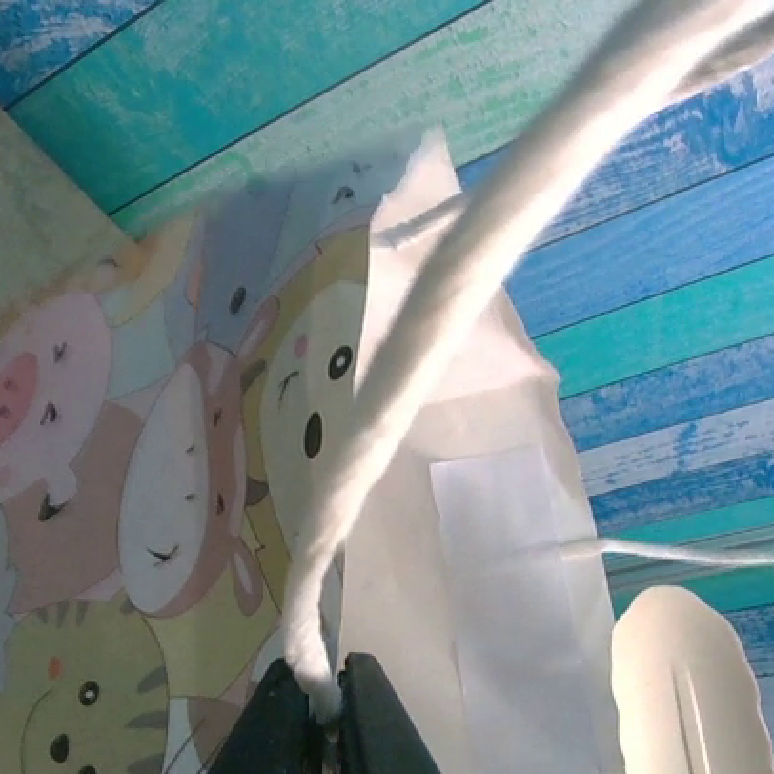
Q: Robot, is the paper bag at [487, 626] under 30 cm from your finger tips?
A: Yes.
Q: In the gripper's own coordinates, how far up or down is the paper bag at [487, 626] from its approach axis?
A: 9.1 cm down.
